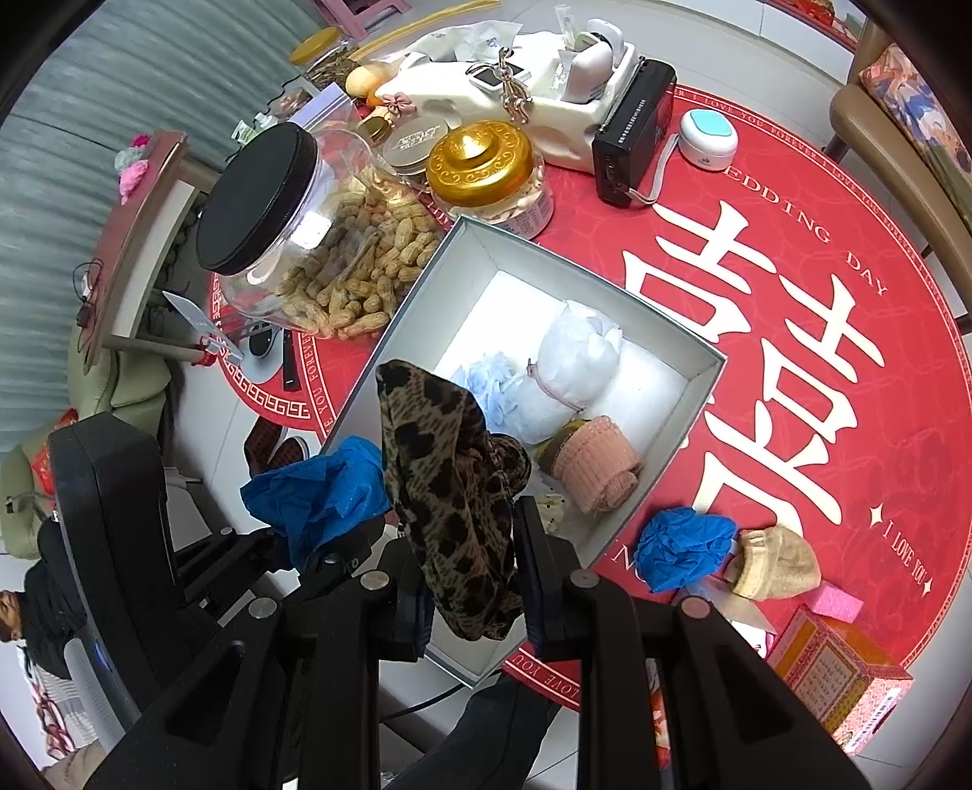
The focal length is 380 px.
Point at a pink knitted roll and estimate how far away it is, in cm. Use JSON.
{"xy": [599, 465], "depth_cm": 24.7}
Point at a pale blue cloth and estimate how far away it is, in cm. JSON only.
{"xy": [492, 389], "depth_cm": 29.2}
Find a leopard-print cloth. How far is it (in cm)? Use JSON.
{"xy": [453, 480], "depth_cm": 7.3}
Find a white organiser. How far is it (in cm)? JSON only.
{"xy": [562, 124], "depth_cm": 23.9}
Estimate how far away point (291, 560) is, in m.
0.15
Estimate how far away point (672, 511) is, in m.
0.25
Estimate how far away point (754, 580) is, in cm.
20.6
